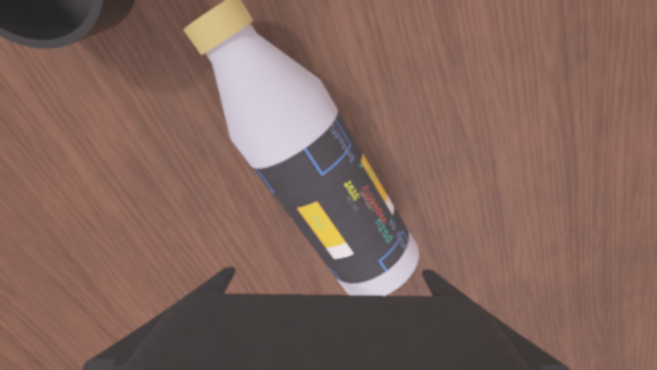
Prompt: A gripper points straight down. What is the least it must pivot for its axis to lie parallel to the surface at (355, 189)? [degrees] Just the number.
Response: 52

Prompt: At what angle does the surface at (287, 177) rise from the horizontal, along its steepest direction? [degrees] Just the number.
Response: 17

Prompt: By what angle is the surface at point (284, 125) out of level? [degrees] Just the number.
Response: 12

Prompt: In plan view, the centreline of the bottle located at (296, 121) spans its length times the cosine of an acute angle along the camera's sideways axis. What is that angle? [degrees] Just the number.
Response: 60

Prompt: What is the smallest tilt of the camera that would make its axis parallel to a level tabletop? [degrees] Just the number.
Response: 61

